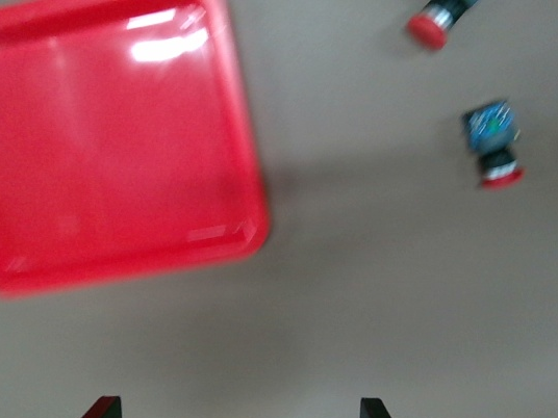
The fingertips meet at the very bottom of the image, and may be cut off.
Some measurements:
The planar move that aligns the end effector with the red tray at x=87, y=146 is 18 centimetres left and 15 centimetres up.
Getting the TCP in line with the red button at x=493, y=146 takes 23 centimetres right and 15 centimetres up.
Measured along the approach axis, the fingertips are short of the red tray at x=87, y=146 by 26 centimetres.
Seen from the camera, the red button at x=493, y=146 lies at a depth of 38 centimetres.
